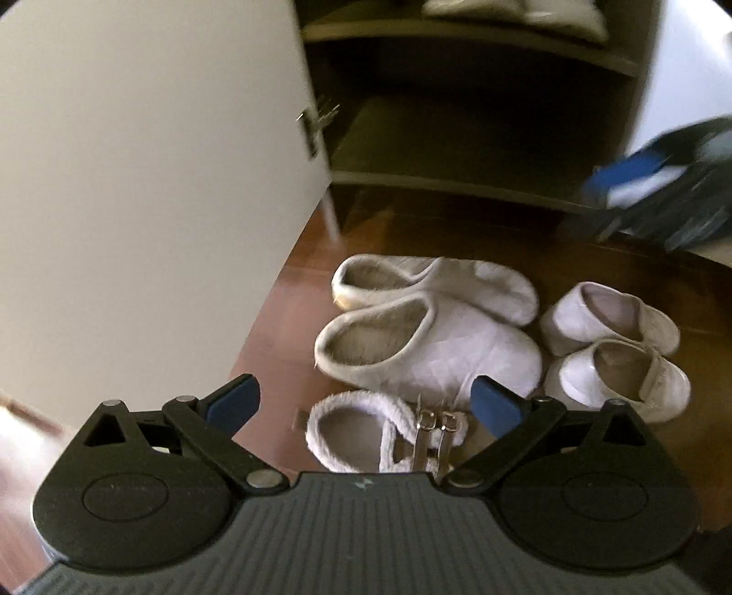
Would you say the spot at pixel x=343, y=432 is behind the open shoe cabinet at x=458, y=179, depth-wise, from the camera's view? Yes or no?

No.

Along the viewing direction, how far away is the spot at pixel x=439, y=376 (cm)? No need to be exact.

Around 34 centimeters.

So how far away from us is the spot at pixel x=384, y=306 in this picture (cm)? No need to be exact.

Around 39 centimeters.

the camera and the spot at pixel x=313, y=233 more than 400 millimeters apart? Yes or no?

Yes.

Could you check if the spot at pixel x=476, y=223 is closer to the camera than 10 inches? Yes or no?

No.

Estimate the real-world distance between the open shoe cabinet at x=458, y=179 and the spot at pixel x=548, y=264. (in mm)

Around 183 millimeters.

